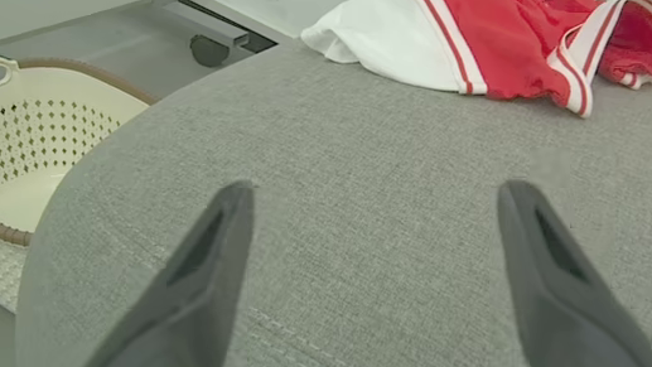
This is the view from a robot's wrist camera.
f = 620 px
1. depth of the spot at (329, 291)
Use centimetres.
Looks like 26.5 cm.
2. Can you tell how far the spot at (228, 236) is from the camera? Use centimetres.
It's roughly 9.6 cm from the lens.
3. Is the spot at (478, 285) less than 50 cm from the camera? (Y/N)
Y.
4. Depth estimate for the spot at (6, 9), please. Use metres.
Approximately 0.852 m.
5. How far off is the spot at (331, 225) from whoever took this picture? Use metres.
It's roughly 0.287 m from the lens.
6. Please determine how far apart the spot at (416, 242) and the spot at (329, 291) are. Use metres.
About 0.046 m apart.
